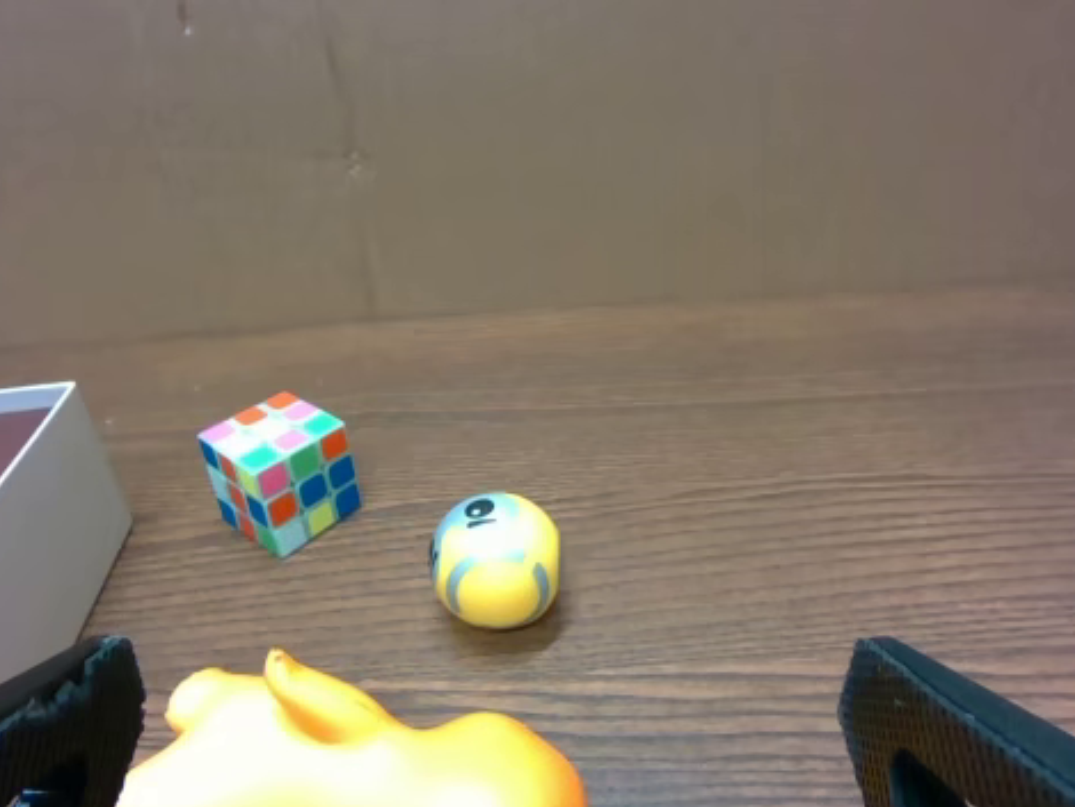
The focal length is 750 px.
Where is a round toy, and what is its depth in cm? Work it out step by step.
Position in the image: (495, 545)
Endpoints: (495, 492), (495, 627)
Size in pixels = 627 - 492 = 135 px
Actual size: about 5.6 cm
Depth = focal length * actual size / size in pixels = 750 * 5.6 / 135 = 31.1 cm
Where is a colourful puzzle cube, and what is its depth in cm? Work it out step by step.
Position in the image: (275, 449)
Endpoints: (251, 407), (315, 536)
Size in pixels = sqrt((315 - 251)^2 + (536 - 407)^2) = 144 px
Actual size: about 7.7 cm
Depth = focal length * actual size / size in pixels = 750 * 7.7 / 144 = 40.1 cm
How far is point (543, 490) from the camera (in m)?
0.41
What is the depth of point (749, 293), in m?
0.61
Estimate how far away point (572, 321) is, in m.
0.60
